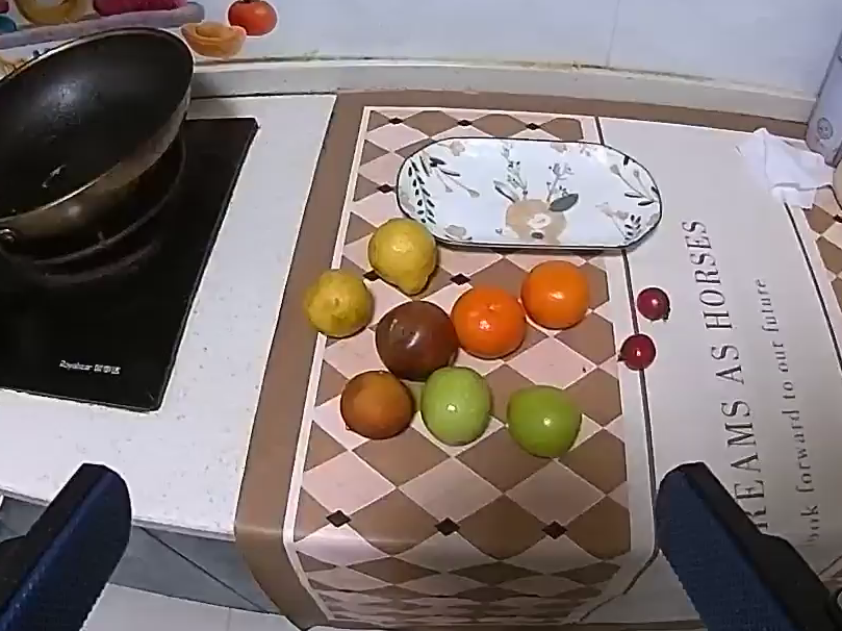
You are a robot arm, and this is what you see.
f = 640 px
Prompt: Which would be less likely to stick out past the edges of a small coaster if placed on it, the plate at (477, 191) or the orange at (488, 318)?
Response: The orange.

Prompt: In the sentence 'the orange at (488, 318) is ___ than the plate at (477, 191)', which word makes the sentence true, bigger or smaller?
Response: Smaller.

